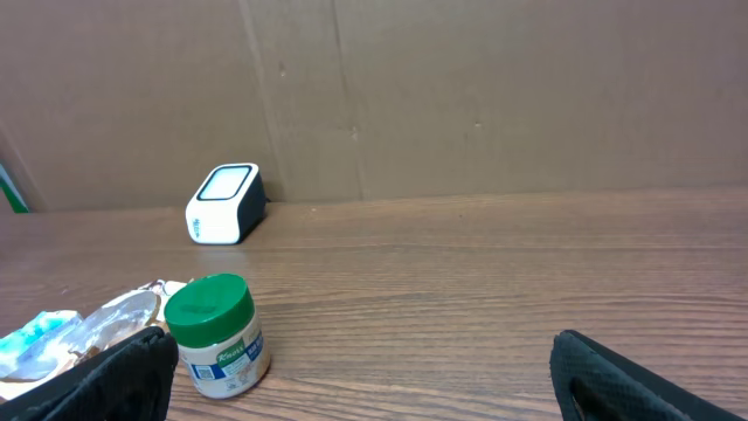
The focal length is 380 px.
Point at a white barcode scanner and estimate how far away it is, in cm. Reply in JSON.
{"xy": [224, 212], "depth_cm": 55.6}
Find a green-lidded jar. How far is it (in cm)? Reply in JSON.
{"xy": [208, 311], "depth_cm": 29.0}
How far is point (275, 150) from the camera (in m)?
0.668
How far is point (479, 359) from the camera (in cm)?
31.8
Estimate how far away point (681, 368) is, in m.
0.284
